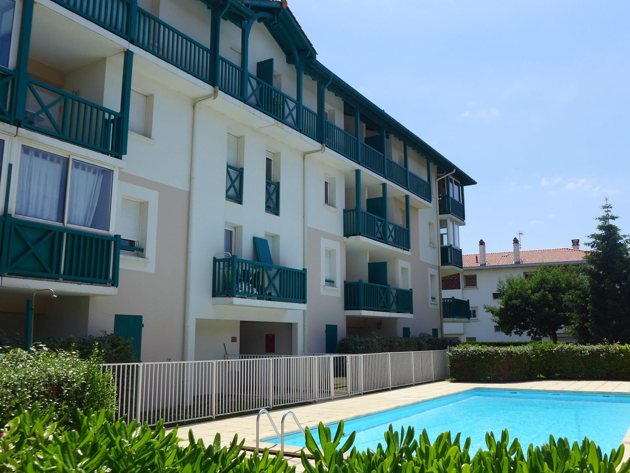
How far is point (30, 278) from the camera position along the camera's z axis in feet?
33.4

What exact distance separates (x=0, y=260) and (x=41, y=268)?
2.56 feet

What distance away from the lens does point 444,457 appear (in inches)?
142

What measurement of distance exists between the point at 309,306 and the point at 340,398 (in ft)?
13.6

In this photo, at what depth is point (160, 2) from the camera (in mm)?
14648

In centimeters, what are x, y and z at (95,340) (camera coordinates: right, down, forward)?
(-428, 202, 1105)

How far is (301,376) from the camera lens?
14723 millimetres

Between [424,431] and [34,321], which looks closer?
[424,431]

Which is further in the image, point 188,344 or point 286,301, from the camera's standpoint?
point 286,301

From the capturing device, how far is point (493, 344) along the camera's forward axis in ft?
127

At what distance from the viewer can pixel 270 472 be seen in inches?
145

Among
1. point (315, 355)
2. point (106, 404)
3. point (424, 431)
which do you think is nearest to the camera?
point (424, 431)

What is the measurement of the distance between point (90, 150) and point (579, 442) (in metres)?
11.5

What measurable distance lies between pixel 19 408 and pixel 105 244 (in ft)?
17.9

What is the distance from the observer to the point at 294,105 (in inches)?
739

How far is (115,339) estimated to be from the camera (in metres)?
11.4

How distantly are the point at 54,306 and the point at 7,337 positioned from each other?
1088 mm

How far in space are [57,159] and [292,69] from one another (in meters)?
10.8

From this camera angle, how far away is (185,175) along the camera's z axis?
15.0 metres

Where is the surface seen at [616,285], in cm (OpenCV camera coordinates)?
(1493, 241, 2795)

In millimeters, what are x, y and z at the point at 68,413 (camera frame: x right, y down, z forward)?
(-3290, 2361, 7572)

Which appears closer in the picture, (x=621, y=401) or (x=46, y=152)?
(x=46, y=152)

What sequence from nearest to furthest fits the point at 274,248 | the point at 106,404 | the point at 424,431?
the point at 424,431, the point at 106,404, the point at 274,248
